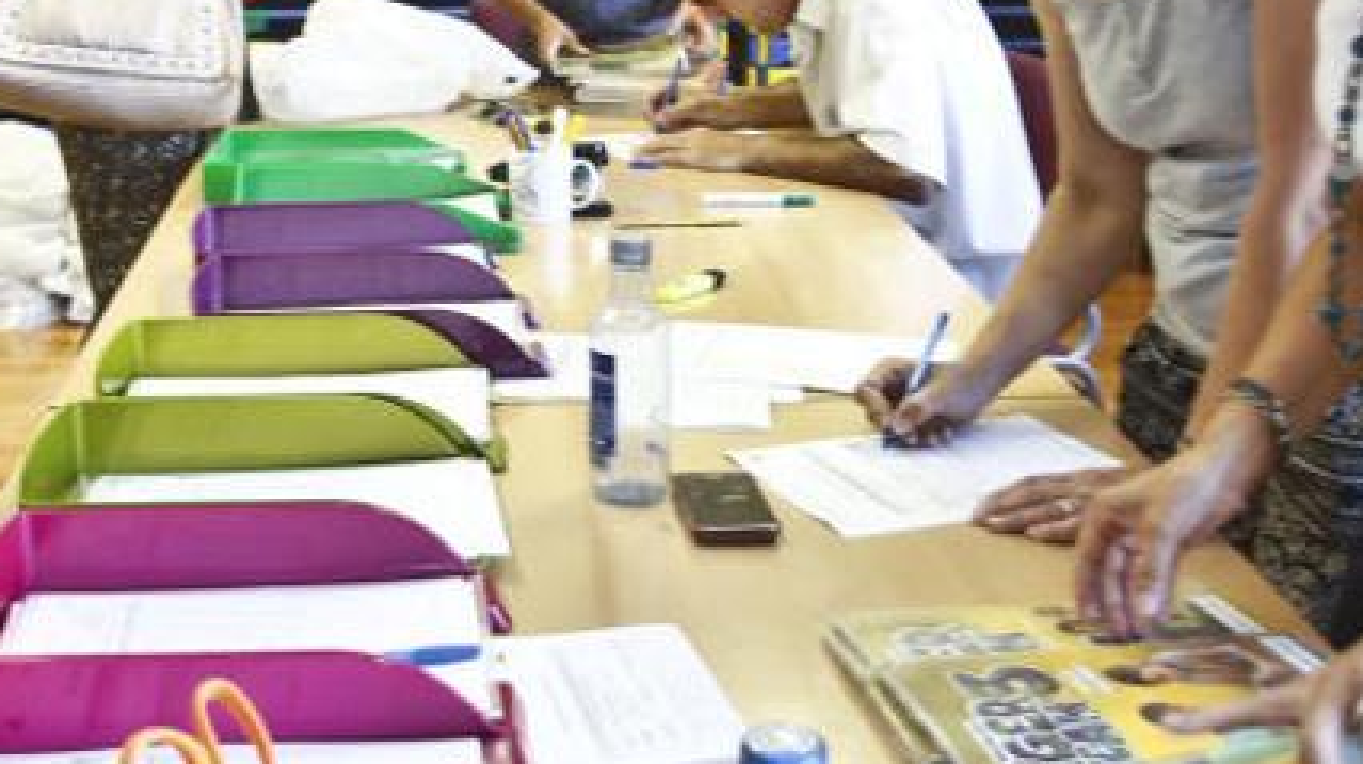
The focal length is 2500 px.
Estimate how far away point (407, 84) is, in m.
3.455
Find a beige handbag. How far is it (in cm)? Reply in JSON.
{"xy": [116, 14], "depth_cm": 276.1}
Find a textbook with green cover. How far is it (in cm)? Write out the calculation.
Position in the image: (1051, 692)
Edge pixels: (871, 698), (1319, 660)
Size in the image = √((1319 − 871)² + (698 − 660)²) = 450 px
True size ≈ 26.3 cm
Depth = focal length × true size / size in the image = 2500 × 26.3 / 450 = 146.1 cm
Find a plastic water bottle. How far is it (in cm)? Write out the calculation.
Position in the image: (628, 385)
Edge pixels: (628, 234), (628, 503)
Size in the image = 503 − 234 = 269 px
True size ≈ 19.4 cm
Depth = focal length × true size / size in the image = 2500 × 19.4 / 269 = 180.3 cm
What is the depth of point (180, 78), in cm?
276.3
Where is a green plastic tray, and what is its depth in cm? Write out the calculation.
Position in the image: (228, 439)
Edge pixels: (23, 452), (459, 429)
Size in the image = √((459 − 23)² + (452 − 429)²) = 437 px
True size ≈ 30.5 cm
Depth = focal length × true size / size in the image = 2500 × 30.5 / 437 = 174.5 cm
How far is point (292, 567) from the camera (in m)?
1.569
